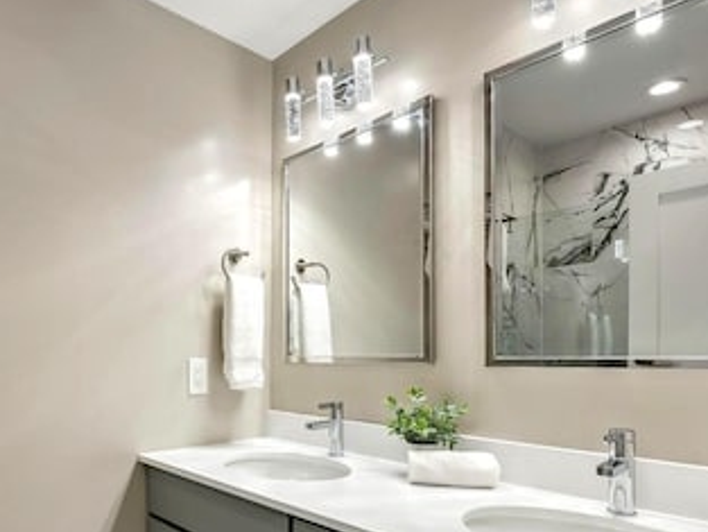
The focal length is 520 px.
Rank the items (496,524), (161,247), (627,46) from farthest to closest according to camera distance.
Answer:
(161,247) → (627,46) → (496,524)

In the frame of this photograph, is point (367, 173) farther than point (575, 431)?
Yes

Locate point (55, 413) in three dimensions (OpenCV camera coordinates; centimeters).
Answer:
(-84, 41, 129)

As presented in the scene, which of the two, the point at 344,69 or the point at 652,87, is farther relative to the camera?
the point at 344,69

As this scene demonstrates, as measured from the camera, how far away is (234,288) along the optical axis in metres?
1.74

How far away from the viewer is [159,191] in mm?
1665

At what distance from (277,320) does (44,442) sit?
3.16ft

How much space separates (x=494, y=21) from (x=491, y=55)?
3.3 inches

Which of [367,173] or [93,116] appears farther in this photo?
[367,173]

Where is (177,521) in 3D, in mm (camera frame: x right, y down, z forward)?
(-512, 740, 1339)

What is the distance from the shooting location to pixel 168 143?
5.66ft

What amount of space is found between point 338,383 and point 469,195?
2.36 ft

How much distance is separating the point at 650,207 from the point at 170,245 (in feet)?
4.19

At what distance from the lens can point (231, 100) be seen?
1.97m

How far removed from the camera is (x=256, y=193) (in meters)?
2.01

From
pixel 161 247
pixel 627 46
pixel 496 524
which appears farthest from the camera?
pixel 161 247

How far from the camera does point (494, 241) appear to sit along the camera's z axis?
1.48 meters

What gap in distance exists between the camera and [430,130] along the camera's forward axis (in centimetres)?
166

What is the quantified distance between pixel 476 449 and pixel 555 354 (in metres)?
0.31

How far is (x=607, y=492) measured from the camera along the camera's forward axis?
118cm

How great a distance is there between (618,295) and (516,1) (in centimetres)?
79

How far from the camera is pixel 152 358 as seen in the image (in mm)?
1559

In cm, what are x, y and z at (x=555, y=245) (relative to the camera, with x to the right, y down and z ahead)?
(45, -3, 139)
